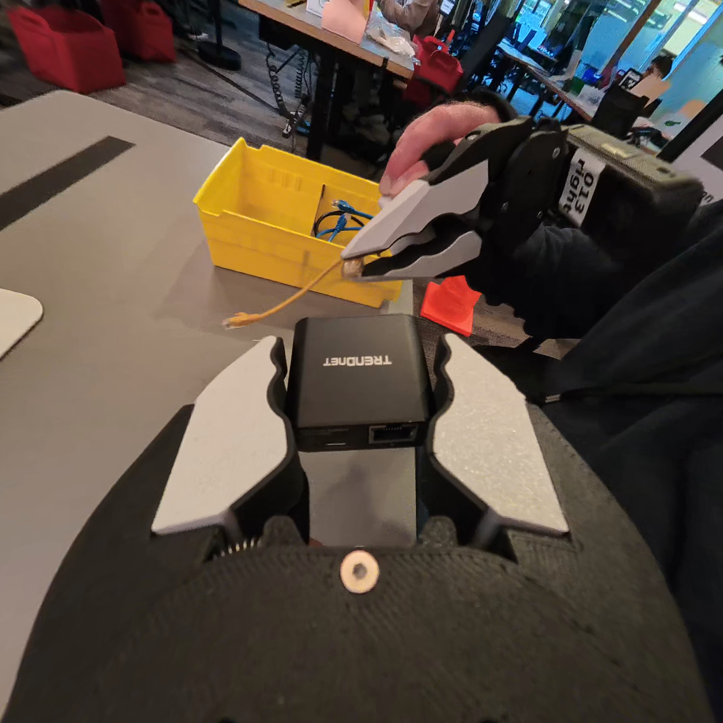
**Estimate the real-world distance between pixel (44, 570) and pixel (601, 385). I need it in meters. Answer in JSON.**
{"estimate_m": 0.509}

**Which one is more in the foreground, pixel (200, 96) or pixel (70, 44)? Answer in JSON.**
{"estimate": "pixel (70, 44)"}

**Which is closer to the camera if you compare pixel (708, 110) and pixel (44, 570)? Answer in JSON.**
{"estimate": "pixel (44, 570)"}

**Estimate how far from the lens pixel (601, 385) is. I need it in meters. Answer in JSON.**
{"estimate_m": 0.306}

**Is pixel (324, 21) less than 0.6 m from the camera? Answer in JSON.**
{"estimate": false}

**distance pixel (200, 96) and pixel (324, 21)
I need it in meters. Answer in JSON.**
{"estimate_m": 1.663}

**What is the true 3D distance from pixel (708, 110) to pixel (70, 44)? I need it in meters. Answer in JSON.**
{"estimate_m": 2.861}

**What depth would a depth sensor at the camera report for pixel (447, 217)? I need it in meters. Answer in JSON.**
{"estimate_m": 0.217}

